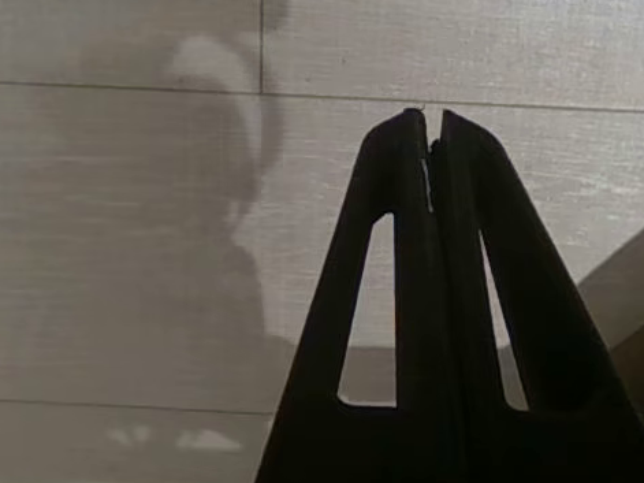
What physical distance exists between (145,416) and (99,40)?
0.227m

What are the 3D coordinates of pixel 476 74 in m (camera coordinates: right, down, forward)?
(0.078, -0.085, 0.442)

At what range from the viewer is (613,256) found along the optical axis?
0.483m

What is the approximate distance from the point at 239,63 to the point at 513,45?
137mm

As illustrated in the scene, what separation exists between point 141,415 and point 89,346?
5.4 cm

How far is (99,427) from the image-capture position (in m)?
0.549

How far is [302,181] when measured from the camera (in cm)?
47.3

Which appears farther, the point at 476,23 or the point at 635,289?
the point at 635,289

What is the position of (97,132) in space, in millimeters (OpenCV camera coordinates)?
(-117, -58, 466)

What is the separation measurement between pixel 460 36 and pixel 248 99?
0.112 meters

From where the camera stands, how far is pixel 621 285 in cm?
49.0

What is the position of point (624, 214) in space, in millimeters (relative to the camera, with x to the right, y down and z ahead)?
(162, -15, 472)

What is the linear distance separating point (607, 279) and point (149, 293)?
255 millimetres

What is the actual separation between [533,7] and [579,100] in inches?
2.13

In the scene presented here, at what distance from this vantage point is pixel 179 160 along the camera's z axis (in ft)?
1.545

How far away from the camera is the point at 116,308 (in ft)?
1.680

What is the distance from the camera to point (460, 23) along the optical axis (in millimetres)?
432

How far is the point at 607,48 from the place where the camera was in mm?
433

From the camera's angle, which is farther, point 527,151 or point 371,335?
point 371,335

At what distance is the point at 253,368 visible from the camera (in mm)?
525
